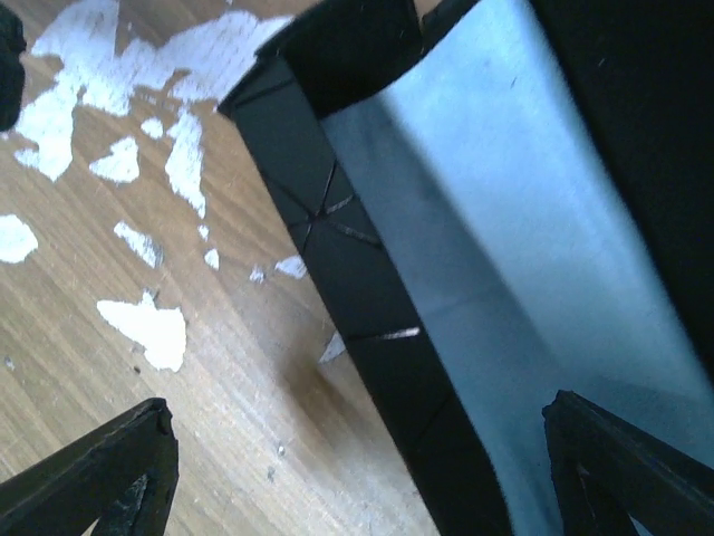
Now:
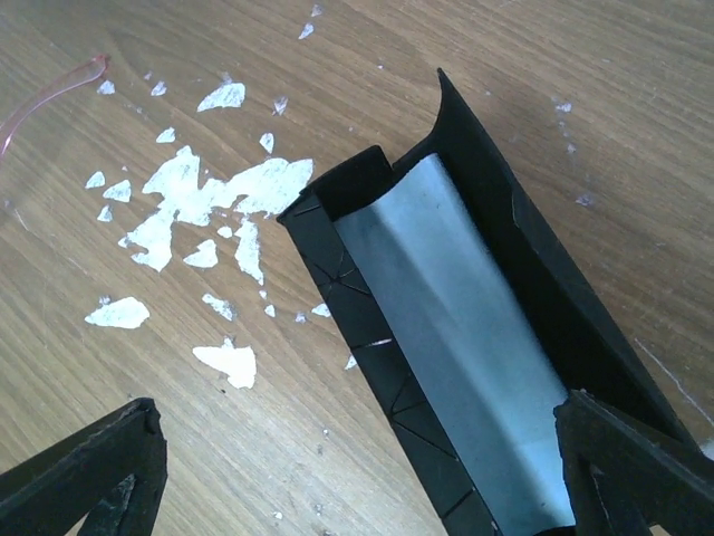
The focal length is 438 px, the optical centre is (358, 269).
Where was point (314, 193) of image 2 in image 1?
[281, 57]
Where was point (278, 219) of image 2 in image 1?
[223, 106]
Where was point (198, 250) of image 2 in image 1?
[111, 153]
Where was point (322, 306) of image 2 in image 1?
[294, 260]
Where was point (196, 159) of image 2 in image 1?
[115, 4]
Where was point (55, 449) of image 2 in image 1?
on the gripper
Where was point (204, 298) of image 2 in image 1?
[117, 229]
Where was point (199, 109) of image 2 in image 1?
out of view
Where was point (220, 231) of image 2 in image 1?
[145, 126]
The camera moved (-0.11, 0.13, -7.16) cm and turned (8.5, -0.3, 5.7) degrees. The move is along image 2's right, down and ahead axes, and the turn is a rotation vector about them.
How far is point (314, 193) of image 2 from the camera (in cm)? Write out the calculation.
Same point in image 1: (281, 57)
Lens distortion: small
With the camera's turn undone = (281, 57) rotated by (-8.5, 0.3, -5.7) degrees = (271, 140)
Parallax in y = 140 - 193 = -53 px
Pixels from centre = 140 - 269 = -129 px
Depth = (focal length * move down - pixels from centre * move ahead) / parallax = (438 * 0.13 - (-129) * (-7.16)) / (-53) = (56.94 - 923.64) / (-53) = -866.7 / (-53) = 16.4 cm
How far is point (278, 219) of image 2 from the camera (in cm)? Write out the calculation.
Same point in image 1: (223, 106)
Lens distortion: small
With the camera's turn undone = (223, 106) rotated by (-8.5, 0.3, -5.7) degrees = (219, 190)
Parallax in x = 219 - 278 = -59 px
Pixels from centre = 219 - 358 = -139 px
Depth = (focal length * move right - pixels from centre * move ahead) / parallax = (438 * (-0.11) - (-139) * (-7.16)) / (-59) = (-48.18 - 995.24) / (-59) = -1043.42 / (-59) = 17.7 cm
